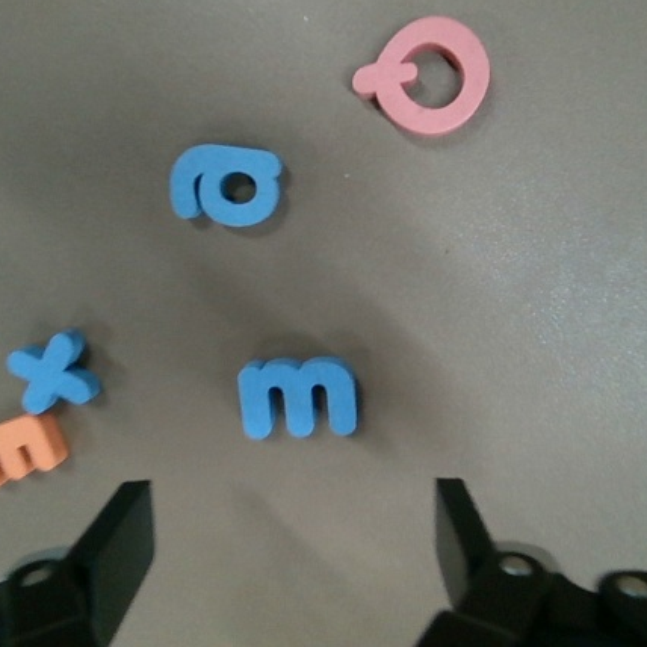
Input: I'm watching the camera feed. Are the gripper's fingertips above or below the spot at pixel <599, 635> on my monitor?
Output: Above.
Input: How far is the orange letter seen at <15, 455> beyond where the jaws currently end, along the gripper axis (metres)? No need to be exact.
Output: 0.03 m.
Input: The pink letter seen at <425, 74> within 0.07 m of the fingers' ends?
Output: No.
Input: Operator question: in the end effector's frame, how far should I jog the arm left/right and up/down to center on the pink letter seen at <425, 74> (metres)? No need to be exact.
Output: Right by 0.04 m / up by 0.12 m.
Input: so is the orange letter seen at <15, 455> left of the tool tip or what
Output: Yes.
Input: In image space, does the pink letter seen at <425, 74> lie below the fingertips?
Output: No.
